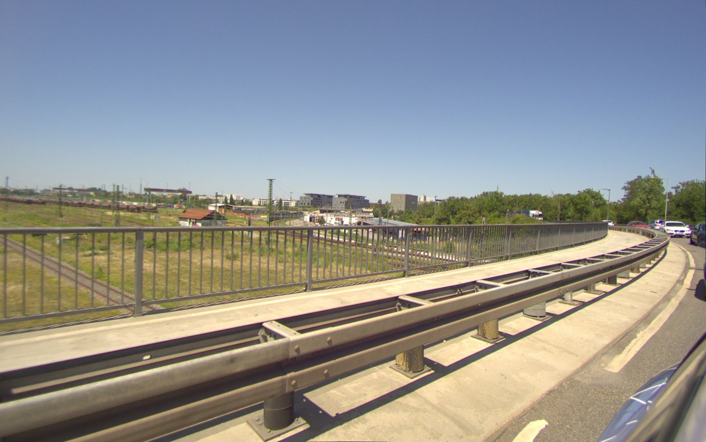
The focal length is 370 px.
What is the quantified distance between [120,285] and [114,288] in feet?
2.38

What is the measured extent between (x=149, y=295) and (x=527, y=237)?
121 feet

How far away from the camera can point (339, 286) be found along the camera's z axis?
43.4 metres

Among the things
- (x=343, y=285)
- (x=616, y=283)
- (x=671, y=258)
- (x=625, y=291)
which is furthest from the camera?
(x=343, y=285)

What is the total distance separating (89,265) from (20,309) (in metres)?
23.2

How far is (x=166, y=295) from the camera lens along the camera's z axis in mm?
37068

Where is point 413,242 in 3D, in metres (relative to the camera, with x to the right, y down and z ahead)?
(1.31, 0.50, 7.33)

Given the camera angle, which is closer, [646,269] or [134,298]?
[646,269]

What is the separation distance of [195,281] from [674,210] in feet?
269

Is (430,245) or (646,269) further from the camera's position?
(646,269)

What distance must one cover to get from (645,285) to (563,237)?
6799mm

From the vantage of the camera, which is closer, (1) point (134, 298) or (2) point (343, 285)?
(1) point (134, 298)

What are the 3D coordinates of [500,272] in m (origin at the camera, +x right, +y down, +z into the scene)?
(3.39, 1.18, 8.14)

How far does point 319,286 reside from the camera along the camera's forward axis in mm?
43266

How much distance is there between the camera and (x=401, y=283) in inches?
1873

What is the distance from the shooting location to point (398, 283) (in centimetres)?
4767

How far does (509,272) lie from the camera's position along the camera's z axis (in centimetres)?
829

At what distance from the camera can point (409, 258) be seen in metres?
7.21

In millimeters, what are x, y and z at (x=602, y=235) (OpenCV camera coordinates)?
(14490, 1058, 20851)

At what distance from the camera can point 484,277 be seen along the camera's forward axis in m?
7.47

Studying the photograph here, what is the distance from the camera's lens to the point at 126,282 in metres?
42.5

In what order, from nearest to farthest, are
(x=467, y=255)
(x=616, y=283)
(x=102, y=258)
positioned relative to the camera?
(x=616, y=283)
(x=467, y=255)
(x=102, y=258)

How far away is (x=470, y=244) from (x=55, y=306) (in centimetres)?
3659
